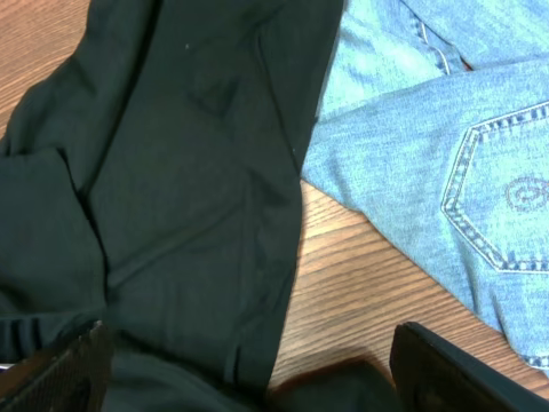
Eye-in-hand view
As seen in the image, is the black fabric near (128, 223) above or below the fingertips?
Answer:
above
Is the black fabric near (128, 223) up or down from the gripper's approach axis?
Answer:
down
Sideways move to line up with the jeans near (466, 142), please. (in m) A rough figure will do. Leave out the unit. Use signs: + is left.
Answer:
-0.16
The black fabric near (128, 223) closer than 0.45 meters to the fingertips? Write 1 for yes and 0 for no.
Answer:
1
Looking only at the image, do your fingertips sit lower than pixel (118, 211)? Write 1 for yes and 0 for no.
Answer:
1
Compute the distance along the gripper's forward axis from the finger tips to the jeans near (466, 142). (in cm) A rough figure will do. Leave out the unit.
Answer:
20
